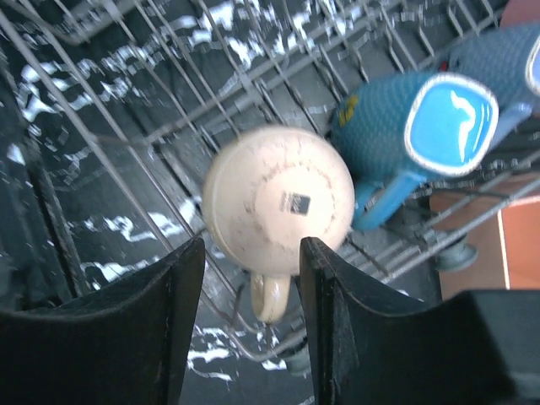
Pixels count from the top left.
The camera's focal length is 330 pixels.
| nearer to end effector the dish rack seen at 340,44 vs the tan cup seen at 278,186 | The tan cup. |
